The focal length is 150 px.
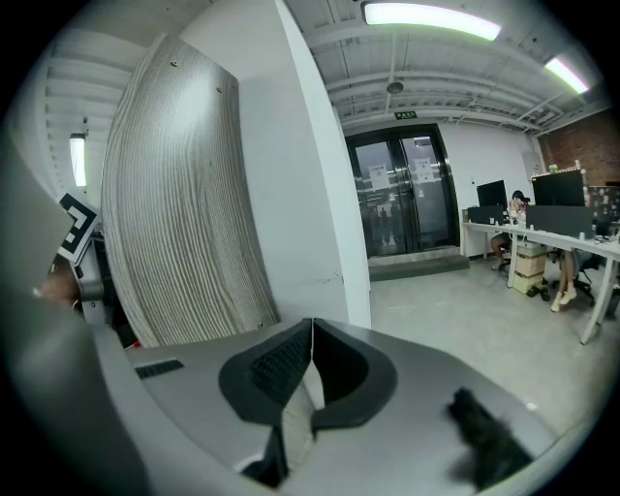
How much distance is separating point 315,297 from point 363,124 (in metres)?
3.02

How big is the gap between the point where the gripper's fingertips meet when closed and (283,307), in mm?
66

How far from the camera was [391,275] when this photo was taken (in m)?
2.40

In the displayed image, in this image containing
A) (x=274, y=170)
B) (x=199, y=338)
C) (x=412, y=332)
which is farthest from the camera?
(x=412, y=332)

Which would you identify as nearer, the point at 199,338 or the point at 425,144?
the point at 199,338

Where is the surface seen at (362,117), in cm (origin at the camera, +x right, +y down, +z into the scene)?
(81.5, -217.2, 190.2)

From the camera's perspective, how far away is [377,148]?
7.498 feet

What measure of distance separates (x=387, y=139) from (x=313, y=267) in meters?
3.18

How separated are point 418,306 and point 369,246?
141.6cm

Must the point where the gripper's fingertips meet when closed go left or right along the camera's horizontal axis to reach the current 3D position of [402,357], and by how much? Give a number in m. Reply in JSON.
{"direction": "right", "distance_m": 0.049}

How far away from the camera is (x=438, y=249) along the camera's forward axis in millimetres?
2284

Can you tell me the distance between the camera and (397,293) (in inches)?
77.61

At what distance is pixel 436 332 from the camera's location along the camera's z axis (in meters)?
1.16

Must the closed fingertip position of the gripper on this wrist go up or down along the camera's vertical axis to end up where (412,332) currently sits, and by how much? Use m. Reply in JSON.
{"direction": "down", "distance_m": 0.891}

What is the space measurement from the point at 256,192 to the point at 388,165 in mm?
2963

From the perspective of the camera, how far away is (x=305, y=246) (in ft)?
0.47

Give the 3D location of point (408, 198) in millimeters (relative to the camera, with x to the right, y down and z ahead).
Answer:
(1720, -904, 2328)

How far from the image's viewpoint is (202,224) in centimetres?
9.6

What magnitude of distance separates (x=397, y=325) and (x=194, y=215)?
1.97 m

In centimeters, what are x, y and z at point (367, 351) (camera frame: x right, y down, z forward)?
(2.7, 5.2, 6.2)

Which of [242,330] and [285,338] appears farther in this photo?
[242,330]

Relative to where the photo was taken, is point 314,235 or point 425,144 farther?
point 425,144

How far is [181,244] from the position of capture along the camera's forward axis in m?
0.08

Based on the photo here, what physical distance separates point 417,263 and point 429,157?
2.00 meters

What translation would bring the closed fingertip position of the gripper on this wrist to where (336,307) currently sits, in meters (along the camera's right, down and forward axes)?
(0.031, 0.010, 0.039)

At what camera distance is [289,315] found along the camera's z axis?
164mm

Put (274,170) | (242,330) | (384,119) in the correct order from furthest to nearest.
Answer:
(384,119) > (274,170) > (242,330)
